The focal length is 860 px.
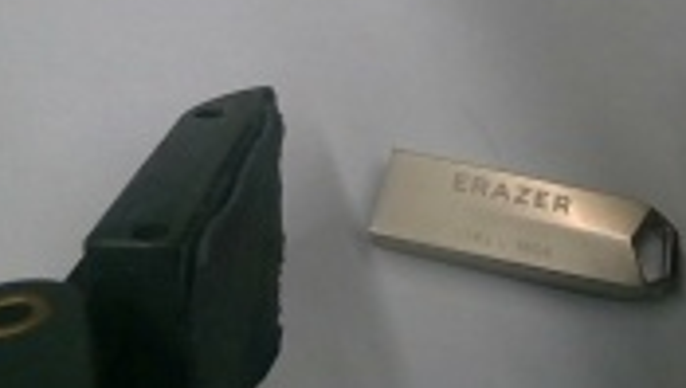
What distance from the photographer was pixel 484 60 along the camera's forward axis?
121 millimetres

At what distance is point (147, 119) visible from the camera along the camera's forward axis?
12.0 centimetres

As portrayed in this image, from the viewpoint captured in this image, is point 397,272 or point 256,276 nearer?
point 256,276

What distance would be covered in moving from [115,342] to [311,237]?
4.7 cm

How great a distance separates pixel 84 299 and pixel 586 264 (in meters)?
0.06

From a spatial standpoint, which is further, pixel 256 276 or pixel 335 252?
pixel 335 252

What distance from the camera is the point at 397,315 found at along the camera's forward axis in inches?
4.24

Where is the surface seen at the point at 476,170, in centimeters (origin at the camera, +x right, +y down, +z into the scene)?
(1.8, -0.3, 11.2)

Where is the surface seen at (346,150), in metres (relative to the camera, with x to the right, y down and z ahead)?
(0.001, -0.006, 0.117)

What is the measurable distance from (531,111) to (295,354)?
46 millimetres

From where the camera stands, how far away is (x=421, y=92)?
120 millimetres

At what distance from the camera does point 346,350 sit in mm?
106

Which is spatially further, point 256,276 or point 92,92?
point 92,92

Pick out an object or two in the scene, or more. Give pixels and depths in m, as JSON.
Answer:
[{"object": "small silver USB stick", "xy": [523, 221], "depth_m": 0.109}]

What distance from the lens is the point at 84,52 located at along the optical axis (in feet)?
0.41

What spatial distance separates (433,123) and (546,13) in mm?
26

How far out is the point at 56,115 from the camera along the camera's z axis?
121 millimetres

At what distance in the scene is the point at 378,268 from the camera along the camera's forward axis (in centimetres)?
11.0
